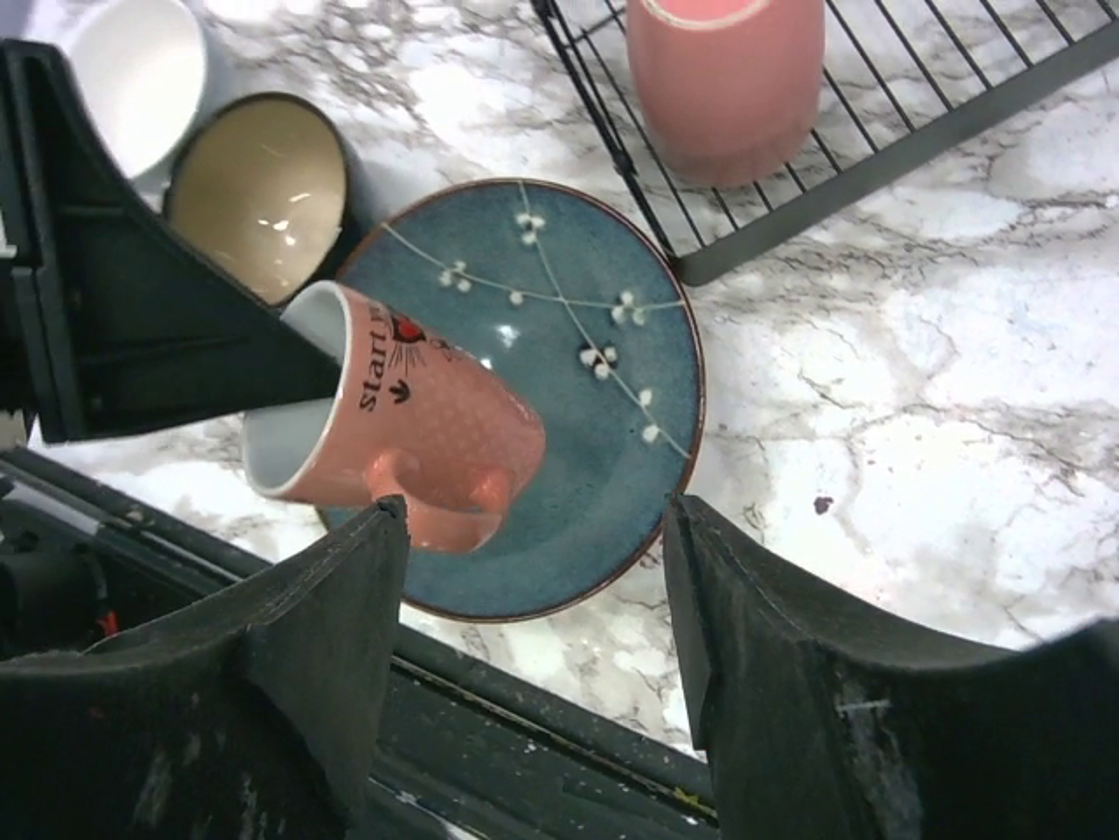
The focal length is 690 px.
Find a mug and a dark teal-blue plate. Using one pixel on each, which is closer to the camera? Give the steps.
Mug: pixel (270, 196), depth: about 40.4 cm
Dark teal-blue plate: pixel (530, 275), depth: about 34.0 cm
Depths: 34.0 < 40.4
Closer: dark teal-blue plate
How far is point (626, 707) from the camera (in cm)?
35.1
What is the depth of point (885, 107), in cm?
33.7
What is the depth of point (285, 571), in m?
0.10
